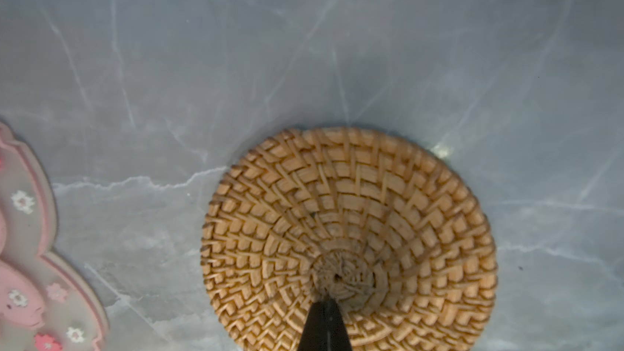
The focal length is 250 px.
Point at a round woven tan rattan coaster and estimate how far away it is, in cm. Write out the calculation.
Position in the image: (341, 215)
Edges: (203, 229), (494, 287)
Apparent size = √((494 - 203)² + (287 - 229)²) = 297 px
Actual size ≈ 10.5 cm
Distance from the camera = focal length · actual size / apparent size = 250 · 10.5 / 297 = 8.8 cm
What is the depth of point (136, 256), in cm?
10.8
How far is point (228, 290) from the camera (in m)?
0.099
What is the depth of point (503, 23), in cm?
6.9
